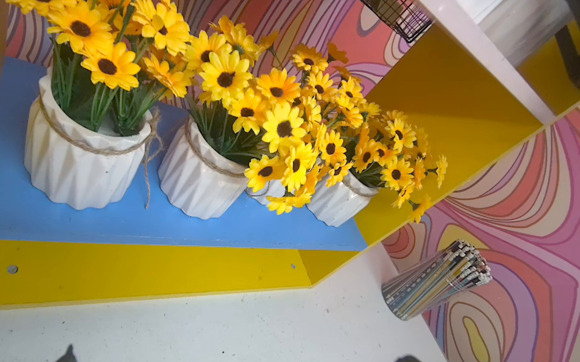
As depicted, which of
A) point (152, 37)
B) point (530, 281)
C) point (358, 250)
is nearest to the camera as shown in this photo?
point (152, 37)

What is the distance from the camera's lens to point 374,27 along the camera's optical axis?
727 millimetres

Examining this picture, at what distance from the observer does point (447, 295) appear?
672mm

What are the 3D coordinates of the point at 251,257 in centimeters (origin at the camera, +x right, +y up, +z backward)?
(-6.6, -12.1, -52.7)

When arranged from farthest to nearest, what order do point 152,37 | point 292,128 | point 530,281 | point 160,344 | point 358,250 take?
point 530,281
point 358,250
point 160,344
point 292,128
point 152,37

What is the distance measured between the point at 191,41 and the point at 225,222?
0.179 m

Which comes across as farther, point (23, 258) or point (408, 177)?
point (408, 177)

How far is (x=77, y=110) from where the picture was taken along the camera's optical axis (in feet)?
0.684

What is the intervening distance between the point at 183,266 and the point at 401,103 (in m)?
0.395

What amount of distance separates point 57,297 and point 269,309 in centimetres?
30.4

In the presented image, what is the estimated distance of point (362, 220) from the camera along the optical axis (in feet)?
1.752

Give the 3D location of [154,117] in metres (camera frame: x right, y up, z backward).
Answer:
(-0.109, 0.048, -0.240)

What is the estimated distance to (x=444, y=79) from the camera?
478 mm

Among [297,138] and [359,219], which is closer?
[297,138]

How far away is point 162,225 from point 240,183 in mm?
85

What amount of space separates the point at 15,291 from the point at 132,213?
15.4cm

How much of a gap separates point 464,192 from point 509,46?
577 mm

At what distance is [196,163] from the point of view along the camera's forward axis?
0.285 metres

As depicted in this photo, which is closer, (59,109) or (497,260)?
(59,109)

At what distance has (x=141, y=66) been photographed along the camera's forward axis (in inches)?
8.45

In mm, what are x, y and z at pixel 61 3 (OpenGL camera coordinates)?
(-127, 94, -160)

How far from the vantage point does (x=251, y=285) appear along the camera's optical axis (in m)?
0.494

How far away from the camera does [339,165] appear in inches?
13.62
